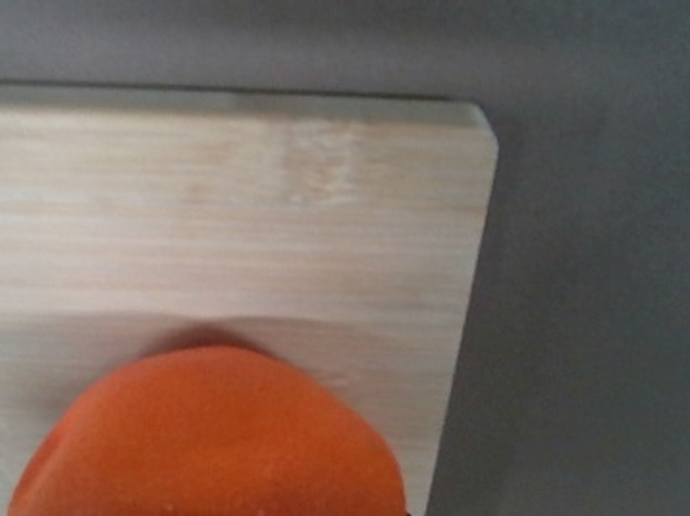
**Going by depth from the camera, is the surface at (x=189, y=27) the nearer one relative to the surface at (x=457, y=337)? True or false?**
True

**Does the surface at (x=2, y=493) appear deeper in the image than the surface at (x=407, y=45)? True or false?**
True

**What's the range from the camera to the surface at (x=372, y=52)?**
Approx. 14.1 cm

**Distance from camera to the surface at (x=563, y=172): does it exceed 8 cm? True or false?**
True

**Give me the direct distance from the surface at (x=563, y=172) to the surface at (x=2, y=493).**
Approx. 14.7 cm

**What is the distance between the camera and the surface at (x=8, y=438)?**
Approx. 16.2 cm

